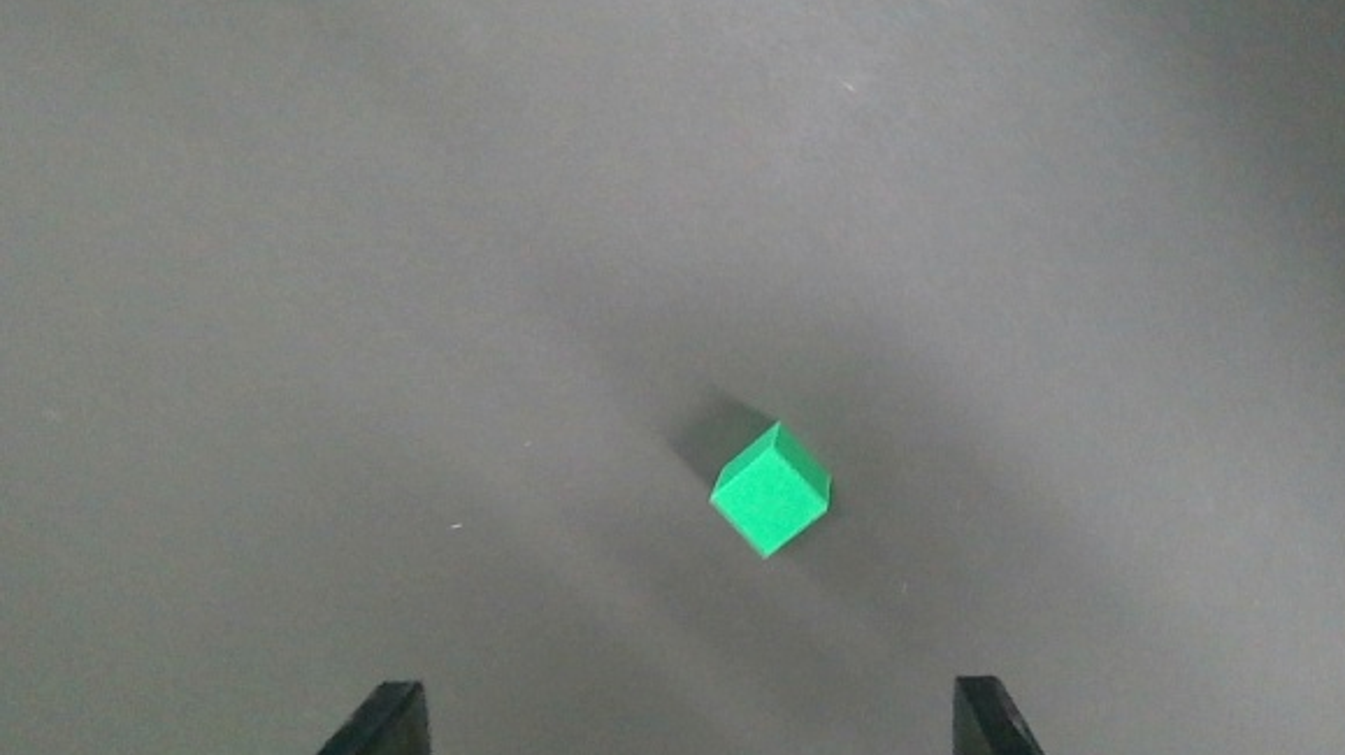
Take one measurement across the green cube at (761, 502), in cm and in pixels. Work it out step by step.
Real span ≈ 4.4 cm
Endpoints: (734, 527), (811, 456)
Apparent span = sqrt((811 - 734)^2 + (527 - 456)^2) = 105 px
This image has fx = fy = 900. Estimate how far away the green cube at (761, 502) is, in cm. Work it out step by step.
Depth = focal length * real span / apparent span = 900 * 4.4 / 105 = 37.7 cm
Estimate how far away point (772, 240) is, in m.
0.37
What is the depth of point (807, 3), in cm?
34.7
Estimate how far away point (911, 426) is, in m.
0.39
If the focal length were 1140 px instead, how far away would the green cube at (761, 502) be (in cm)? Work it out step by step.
Depth = focal length * real span / apparent span = 1140 * 4.4 / 105 = 47.8 cm
